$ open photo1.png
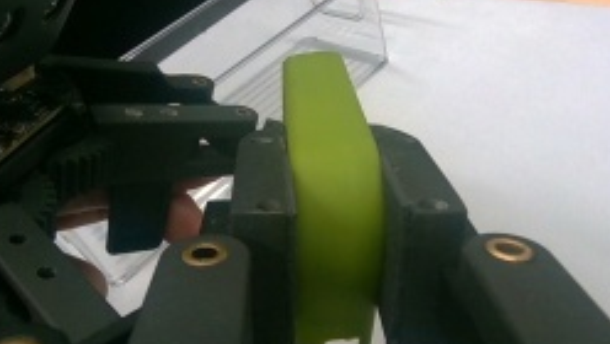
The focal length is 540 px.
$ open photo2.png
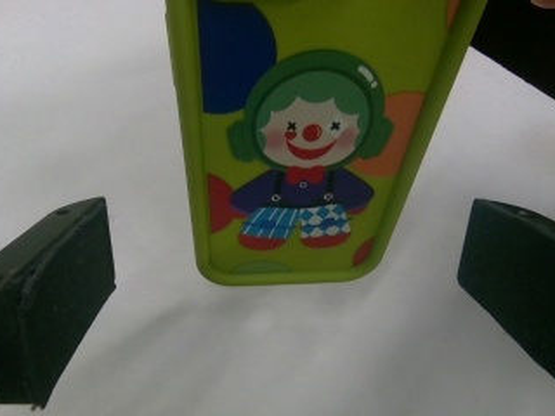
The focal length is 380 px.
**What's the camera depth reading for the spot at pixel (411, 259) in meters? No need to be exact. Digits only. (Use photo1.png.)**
0.08

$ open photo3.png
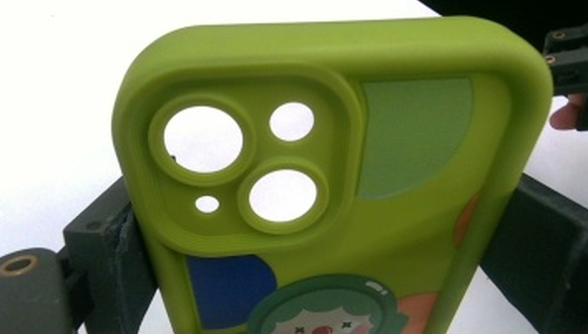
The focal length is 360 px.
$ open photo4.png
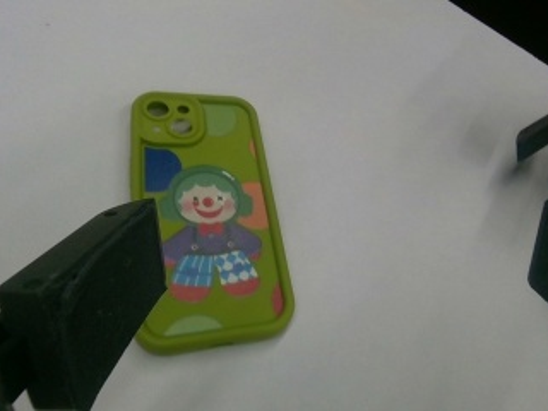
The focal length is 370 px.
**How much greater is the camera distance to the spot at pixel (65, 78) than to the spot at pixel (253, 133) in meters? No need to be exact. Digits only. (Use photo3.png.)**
0.18

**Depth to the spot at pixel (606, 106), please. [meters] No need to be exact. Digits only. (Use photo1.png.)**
0.31

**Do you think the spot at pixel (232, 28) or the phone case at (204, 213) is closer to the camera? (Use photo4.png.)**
phone case at (204, 213)

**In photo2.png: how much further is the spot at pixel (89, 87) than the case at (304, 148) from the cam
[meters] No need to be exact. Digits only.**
0.11

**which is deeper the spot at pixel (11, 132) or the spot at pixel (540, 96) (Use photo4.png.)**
spot at pixel (540, 96)

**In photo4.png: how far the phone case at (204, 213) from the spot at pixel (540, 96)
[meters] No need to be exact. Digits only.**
0.37

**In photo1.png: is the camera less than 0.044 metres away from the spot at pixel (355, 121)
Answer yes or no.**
No

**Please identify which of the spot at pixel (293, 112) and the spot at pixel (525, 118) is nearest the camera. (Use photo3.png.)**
spot at pixel (525, 118)

